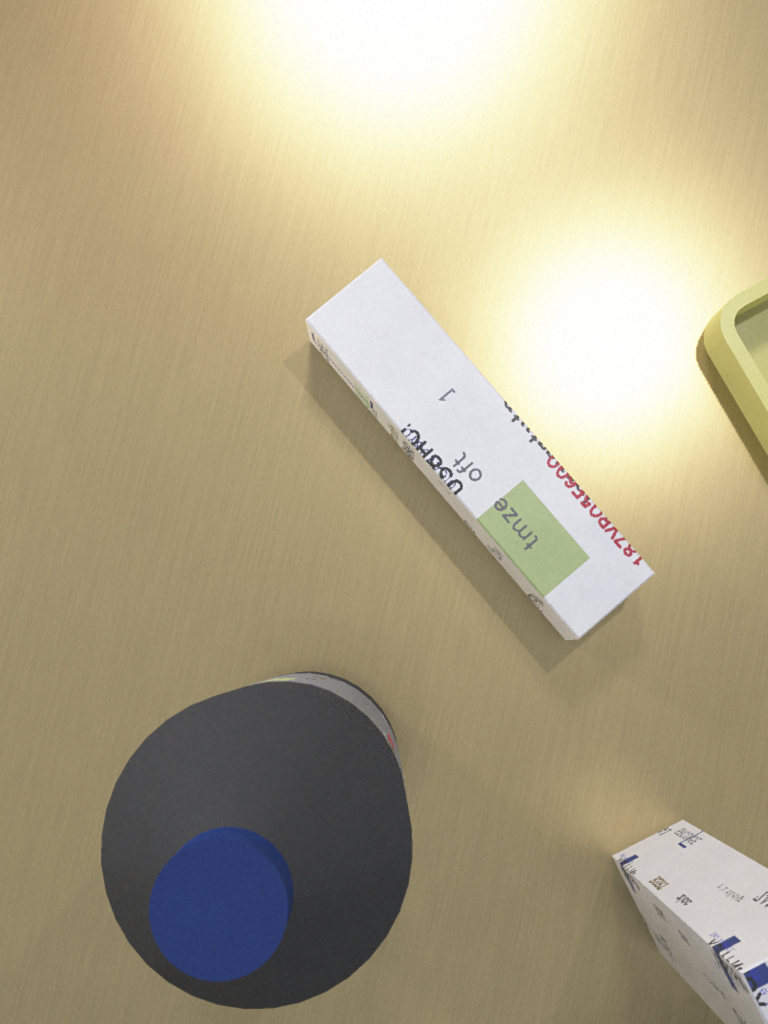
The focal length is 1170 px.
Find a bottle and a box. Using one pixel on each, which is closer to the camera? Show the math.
Bottle: at (261, 841), depth: about 26.4 cm
Box: at (477, 451), depth: about 53.8 cm
Compare the depths: 26.4 < 53.8
Closer to the camera: bottle
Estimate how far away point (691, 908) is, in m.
0.433
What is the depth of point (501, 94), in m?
0.600
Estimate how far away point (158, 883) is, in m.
0.253
